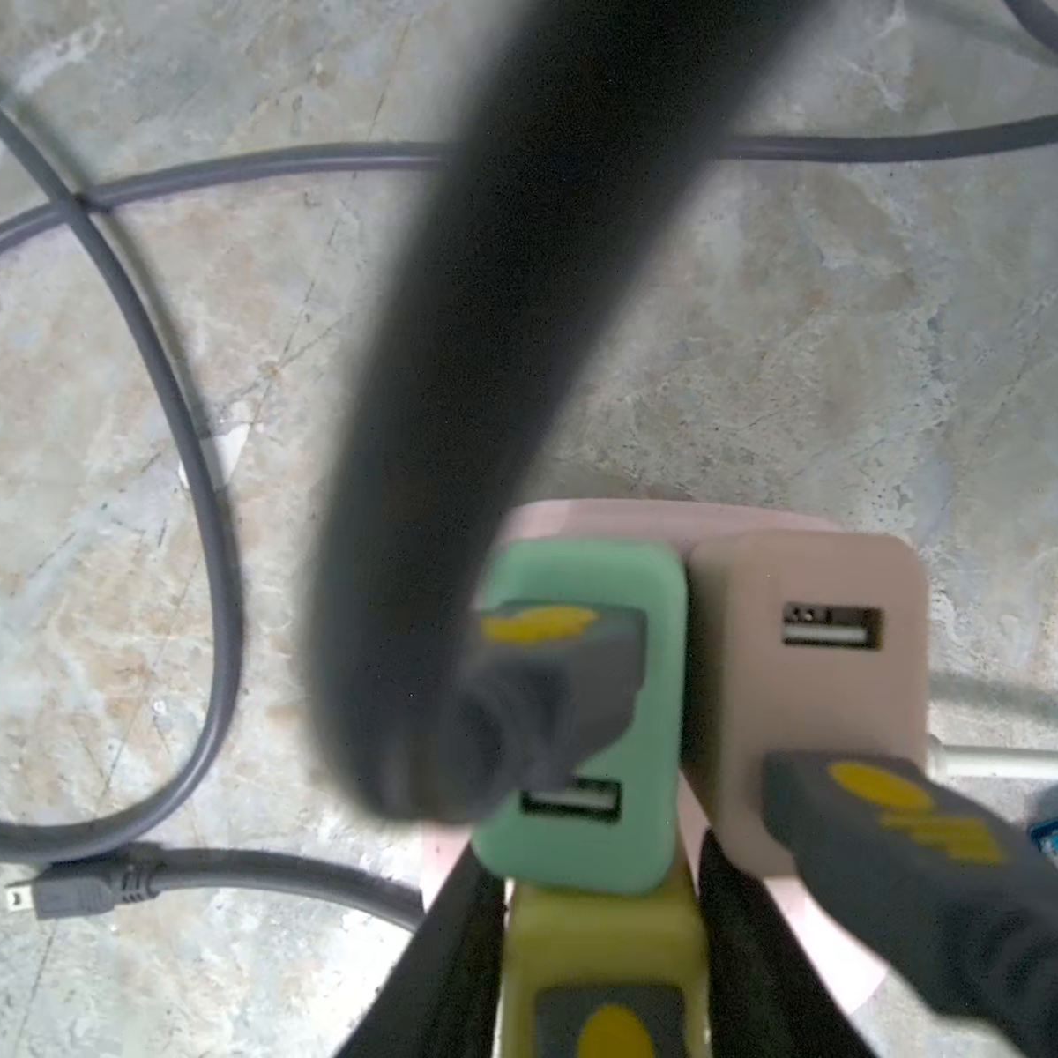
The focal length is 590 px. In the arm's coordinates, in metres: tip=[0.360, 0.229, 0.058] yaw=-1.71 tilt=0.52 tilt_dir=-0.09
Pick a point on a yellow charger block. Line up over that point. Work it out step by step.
Yellow charger block: pixel (603, 949)
Where the gripper would land: (598, 862)
Gap right in the picture ≈ 0.001 m
Gap up in the picture ≈ 0.002 m
Picture right, in the arm's axes = (cos(yaw), sin(yaw)) = (cos(-1.71), sin(-1.71)) = (-0.139, -0.990)
Picture up, in the arm's axes = (-sin(yaw), cos(yaw)) = (0.990, -0.139)
Move = gap right × picture right + gap up × picture up = 0.001 × (-0.139, -0.990) + 0.002 × (0.990, -0.139) = (0.002, -0.001) m
Target = tip + move = (0.360, 0.229) + (0.002, -0.001) = (0.362, 0.228) m
Distance to move = √(0.002² + (-0.001)²) = 0.002 m
Already lined up (within 0.02 m)? 0.002 < 0.02, so yes
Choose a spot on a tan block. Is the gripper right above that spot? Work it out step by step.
Tan block: pixel (810, 698)
Where the gripper would land: (598, 862)
Gap right in the picture ≈ 0.026 m
Gap up in the picture ≈ 0.029 m
Picture right, in the arm's axes = (cos(yaw), sin(yaw)) = (cos(-1.71), sin(-1.71)) = (-0.139, -0.990)
Picture up, in the arm's axes = (-sin(yaw), cos(yaw)) = (0.990, -0.139)
Move = gap right × picture right + gap up × picture up = 0.026 × (-0.139, -0.990) + 0.029 × (0.990, -0.139) = (0.025, -0.030) m
Target = tip + move = (0.360, 0.229) + (0.025, -0.030) = (0.385, 0.199) m
Distance to move = √(0.025² + (-0.030)²) = 0.039 m
Lined up (within 0.02 m)? 0.039 ≥ 0.02, so no
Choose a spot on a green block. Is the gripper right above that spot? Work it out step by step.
Green block: pixel (585, 853)
Where the gripper would land: (598, 862)
Gap right in the picture ≈ -0.002 m
Gap up in the picture ≈ 0.012 m
Picture right, in the arm's axes = (cos(yaw), sin(yaw)) = (cos(-1.71), sin(-1.71)) = (-0.139, -0.990)
Picture up, in the arm's axes = (-sin(yaw), cos(yaw)) = (0.990, -0.139)
Move = gap right × picture right + gap up × picture up = -0.002 × (-0.139, -0.990) + 0.012 × (0.990, -0.139) = (0.012, 0.000) m
Target = tip + move = (0.360, 0.229) + (0.012, 0.000) = (0.372, 0.229) m
Distance to move = √(0.012² + 0.000²) = 0.012 m
Lined up (within 0.02 m)? 0.012 < 0.02, so yes
